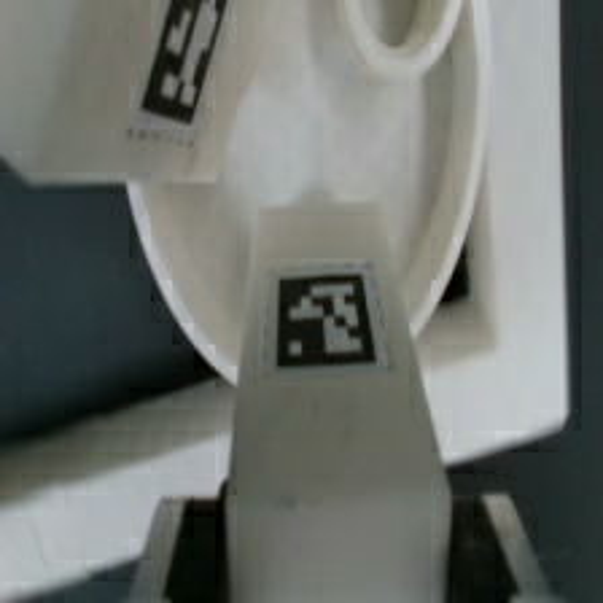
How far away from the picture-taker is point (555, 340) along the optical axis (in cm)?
13.1

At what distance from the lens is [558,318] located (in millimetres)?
130

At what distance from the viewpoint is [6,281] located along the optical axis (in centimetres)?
17.3

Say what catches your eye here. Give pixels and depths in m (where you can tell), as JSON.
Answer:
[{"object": "round white seat", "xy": [310, 141], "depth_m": 0.143}, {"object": "white side wall", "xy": [526, 351], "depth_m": 0.133}, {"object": "white stool leg", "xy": [329, 405]}]

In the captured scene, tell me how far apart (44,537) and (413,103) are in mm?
158

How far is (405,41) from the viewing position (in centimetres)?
13.0

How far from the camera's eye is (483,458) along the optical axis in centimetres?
17.3

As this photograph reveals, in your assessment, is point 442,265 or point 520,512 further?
point 520,512

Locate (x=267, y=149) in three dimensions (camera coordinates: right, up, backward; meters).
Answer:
(-0.013, 0.028, -0.144)

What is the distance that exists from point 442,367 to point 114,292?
0.13 meters

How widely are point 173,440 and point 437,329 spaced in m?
0.10

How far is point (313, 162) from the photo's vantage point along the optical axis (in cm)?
14.4

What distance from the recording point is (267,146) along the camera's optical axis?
0.472 ft

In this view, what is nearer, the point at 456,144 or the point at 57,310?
the point at 456,144

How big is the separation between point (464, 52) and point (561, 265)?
4.6 cm

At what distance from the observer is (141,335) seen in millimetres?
172

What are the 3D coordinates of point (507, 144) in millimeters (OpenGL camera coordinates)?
(57, 24, -121)

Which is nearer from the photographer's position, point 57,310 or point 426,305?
point 426,305
